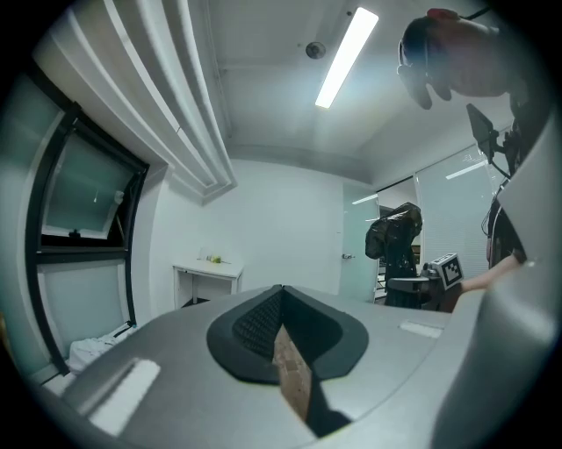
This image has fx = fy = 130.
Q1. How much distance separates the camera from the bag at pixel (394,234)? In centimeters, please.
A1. 29.3

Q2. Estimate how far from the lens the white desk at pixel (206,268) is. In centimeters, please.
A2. 149.2

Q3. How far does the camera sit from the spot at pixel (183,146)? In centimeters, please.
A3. 109.6

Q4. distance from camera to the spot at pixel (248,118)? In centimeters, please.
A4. 209.7

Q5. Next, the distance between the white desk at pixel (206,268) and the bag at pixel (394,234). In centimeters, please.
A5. 179.7

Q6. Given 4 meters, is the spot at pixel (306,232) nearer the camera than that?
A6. yes

